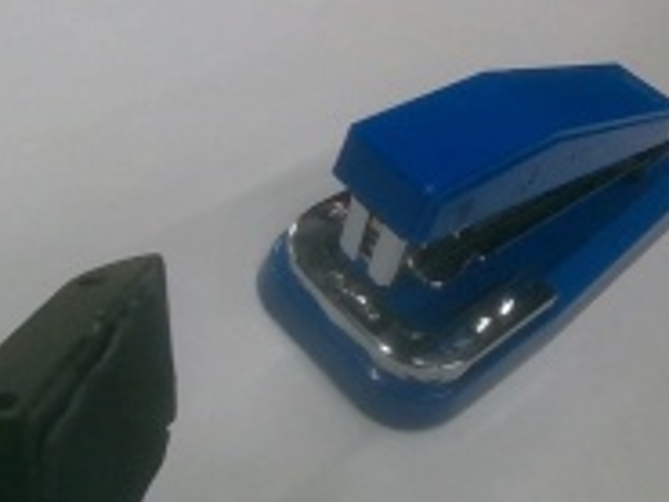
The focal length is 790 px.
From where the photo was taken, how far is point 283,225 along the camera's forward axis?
20.5 cm

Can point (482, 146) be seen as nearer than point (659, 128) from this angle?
Yes

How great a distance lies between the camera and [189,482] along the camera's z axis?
6.11 inches

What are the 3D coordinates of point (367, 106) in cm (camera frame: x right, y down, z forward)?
(1.0, -4.5, 24.4)

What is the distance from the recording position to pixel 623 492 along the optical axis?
169mm

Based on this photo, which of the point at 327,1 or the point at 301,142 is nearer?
the point at 301,142

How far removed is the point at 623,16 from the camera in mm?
315

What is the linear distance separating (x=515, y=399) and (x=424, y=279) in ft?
0.13

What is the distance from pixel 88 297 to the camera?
86 mm

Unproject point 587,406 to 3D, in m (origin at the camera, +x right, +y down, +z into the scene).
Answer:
(0.060, 0.037, 0.183)

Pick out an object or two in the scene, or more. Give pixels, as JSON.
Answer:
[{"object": "stapler", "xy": [482, 232]}]

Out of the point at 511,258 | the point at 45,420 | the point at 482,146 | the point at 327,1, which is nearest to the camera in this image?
the point at 45,420

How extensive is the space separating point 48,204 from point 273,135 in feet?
0.21

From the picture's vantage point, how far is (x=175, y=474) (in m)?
0.16

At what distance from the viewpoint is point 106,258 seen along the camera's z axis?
18.8cm

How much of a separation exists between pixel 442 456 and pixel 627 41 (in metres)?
0.20

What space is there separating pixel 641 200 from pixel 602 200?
0.050ft

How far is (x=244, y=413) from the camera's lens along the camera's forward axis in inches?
6.57
